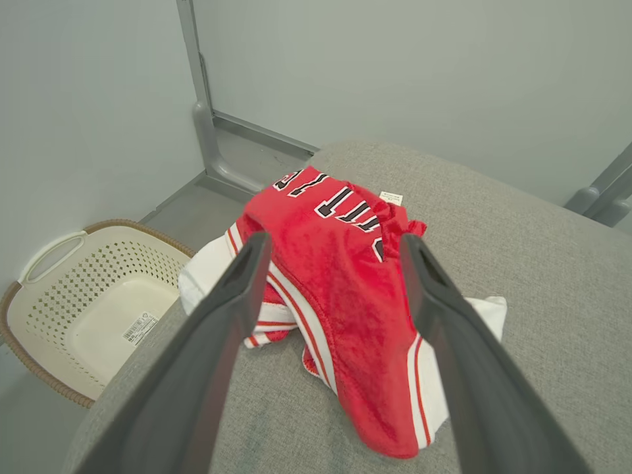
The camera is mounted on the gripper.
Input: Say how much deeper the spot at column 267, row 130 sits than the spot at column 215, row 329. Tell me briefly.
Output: 83.6 centimetres farther.
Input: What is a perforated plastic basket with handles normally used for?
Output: It is normally used for holding or carrying items such as laundry.
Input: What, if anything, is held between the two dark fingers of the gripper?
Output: Nothing appears to be held.
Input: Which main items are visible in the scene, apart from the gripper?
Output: A red and white garment, a cream basket, a grey table and pale panels.
